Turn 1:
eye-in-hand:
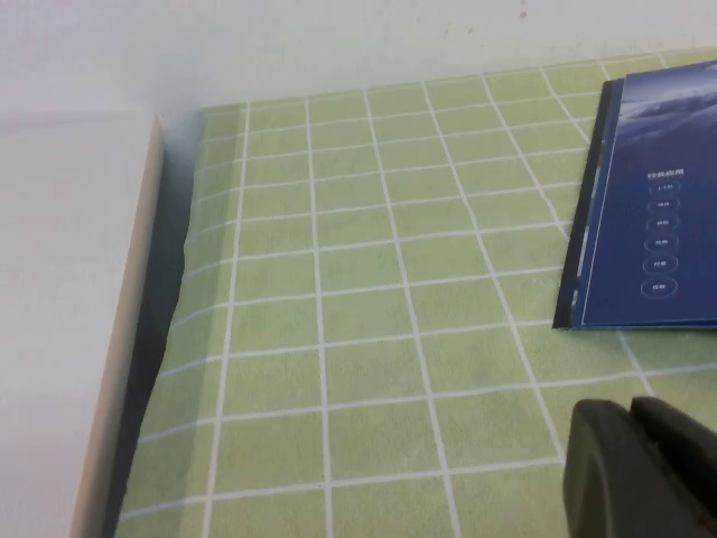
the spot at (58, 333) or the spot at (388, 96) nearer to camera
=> The spot at (58, 333).
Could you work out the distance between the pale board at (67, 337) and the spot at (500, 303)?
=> 23.5 centimetres.
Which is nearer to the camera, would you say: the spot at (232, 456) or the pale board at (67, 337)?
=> The spot at (232, 456).
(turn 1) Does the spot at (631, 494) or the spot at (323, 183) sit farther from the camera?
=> The spot at (323, 183).
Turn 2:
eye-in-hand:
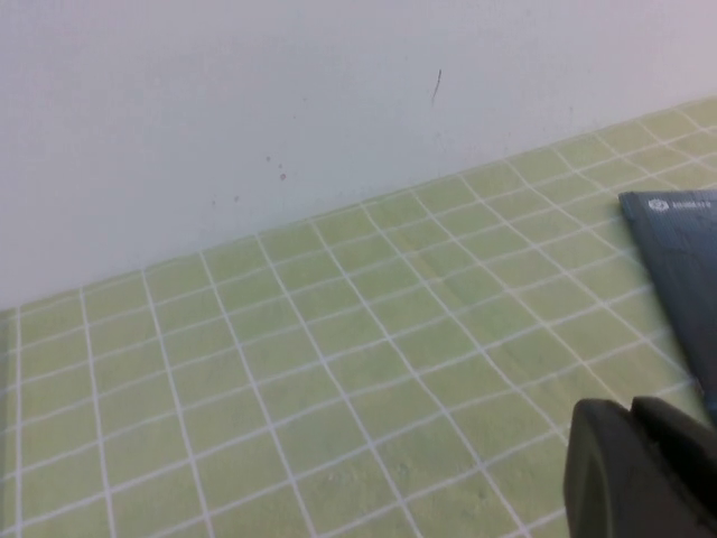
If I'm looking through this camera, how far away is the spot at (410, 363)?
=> 46.0 centimetres.
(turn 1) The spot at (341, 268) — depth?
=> 39.9 centimetres.
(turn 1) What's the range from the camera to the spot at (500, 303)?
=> 36.7 centimetres.
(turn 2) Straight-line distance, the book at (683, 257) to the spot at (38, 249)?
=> 50.3 centimetres.
